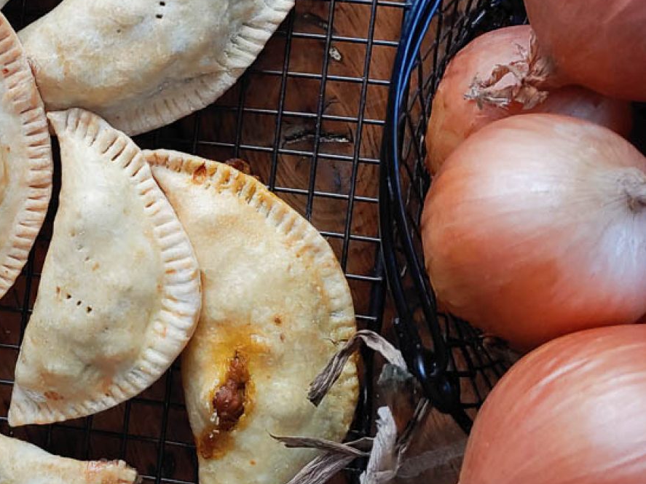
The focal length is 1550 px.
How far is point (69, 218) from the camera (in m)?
0.559
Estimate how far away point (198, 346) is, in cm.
56.4
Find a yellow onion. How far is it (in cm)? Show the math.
Pixel: (491, 100)
Endpoints: (433, 100), (628, 103)
Apparent span = √((628 − 433)² + (103 − 100)²) = 195 px
Physical span ≈ 6.4 cm
Depth = focal length × physical span ÷ apparent span = 1550 × 6.4 ÷ 195 = 50.9 cm
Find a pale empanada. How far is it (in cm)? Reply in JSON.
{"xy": [254, 346], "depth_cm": 55.7}
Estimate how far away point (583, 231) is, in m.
0.468
